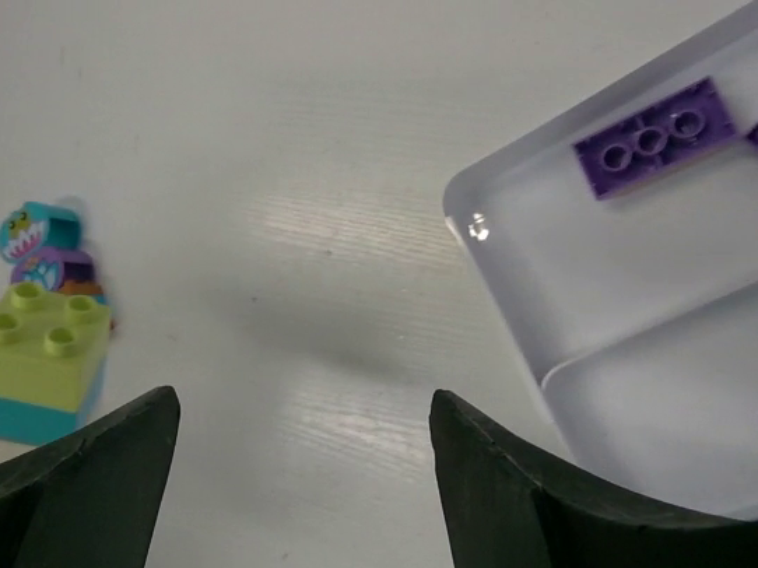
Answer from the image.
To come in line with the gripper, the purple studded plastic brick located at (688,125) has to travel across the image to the left.
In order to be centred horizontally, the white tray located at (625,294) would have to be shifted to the left.
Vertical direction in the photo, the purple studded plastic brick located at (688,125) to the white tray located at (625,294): down.
